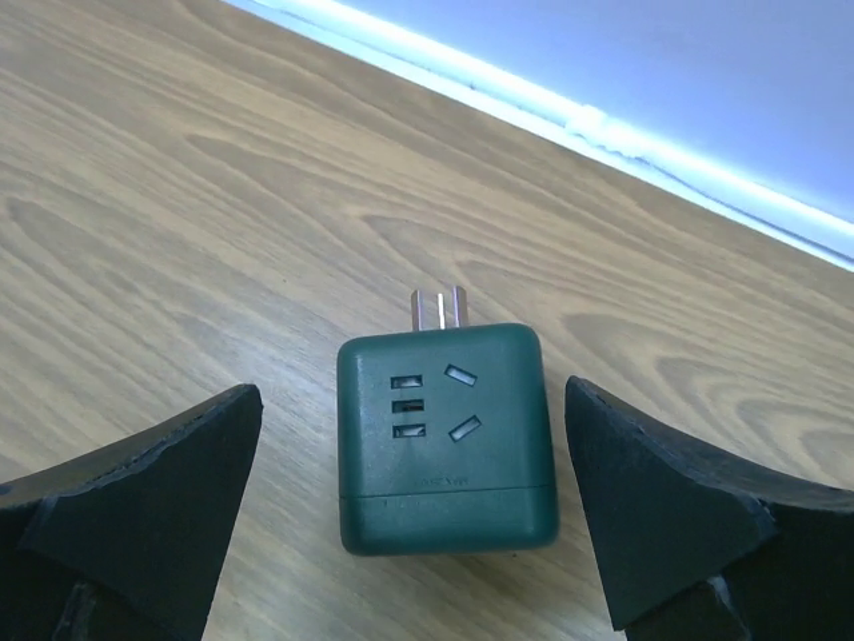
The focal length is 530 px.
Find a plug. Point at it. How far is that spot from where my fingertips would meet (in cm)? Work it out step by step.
Where the fingertips would meet: at (411, 392), depth ≈ 14.9 cm
Plug: at (446, 460), depth ≈ 12.9 cm
Ahead = object depth − fingertip depth = 12.9 − 14.9 = -2.0 cm
Right of the fingertips ≈ 0.9 cm
Down from the fingertips ≈ 1.4 cm
Total distance = √(ahead² + right² + down²) = √((-2.0)² + 0.9² + 1.4²) = 2.6 cm
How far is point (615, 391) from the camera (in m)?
0.183
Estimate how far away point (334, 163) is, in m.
0.225
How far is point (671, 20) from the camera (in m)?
0.162
